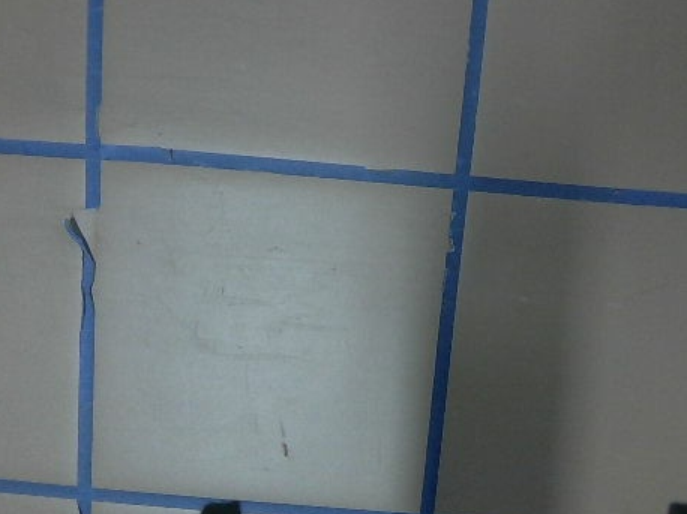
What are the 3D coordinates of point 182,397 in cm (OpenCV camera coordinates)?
(-11.1, 9.8, 49.0)

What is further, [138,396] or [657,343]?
[138,396]

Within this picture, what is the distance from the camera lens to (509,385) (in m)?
0.472

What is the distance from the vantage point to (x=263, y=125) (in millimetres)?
461

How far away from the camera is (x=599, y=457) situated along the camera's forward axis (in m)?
0.473

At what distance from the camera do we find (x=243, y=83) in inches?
18.04

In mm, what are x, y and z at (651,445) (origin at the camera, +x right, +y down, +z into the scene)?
(215, 132, 470)

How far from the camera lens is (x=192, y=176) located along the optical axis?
1.539ft

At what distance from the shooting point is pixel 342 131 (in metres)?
0.457

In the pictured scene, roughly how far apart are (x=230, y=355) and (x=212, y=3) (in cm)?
23.1

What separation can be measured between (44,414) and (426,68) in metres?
0.353

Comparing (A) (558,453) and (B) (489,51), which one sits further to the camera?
(A) (558,453)

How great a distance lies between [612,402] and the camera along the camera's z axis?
0.468 meters

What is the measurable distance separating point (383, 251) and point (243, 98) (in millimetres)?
135

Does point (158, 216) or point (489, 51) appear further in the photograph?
point (158, 216)

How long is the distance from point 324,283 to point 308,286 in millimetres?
11

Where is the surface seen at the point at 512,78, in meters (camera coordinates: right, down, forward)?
(0.109, -0.115, 0.445)

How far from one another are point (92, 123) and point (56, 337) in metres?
0.148

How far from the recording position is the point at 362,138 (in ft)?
1.499

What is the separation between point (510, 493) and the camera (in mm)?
482

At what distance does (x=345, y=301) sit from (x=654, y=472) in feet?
0.816
